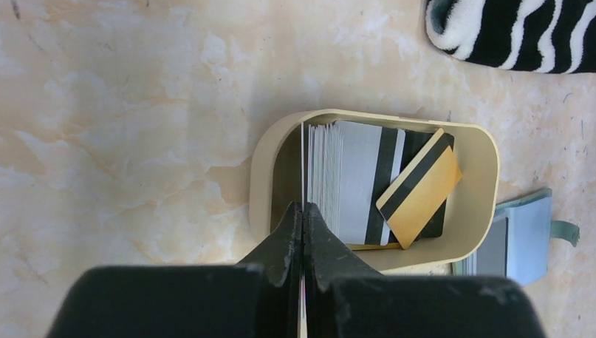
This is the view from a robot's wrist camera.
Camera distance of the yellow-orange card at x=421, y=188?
24 centimetres.
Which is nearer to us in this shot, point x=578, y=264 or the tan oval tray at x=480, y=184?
Closer: the tan oval tray at x=480, y=184
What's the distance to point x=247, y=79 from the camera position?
The camera is 19 centimetres from point x=247, y=79.
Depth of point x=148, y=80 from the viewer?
Estimated at 17 centimetres.
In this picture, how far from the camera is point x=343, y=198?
Close to 22 centimetres.
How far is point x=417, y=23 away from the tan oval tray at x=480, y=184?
They're about 14 centimetres apart.
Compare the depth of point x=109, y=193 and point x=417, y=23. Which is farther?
The more distant is point x=417, y=23.
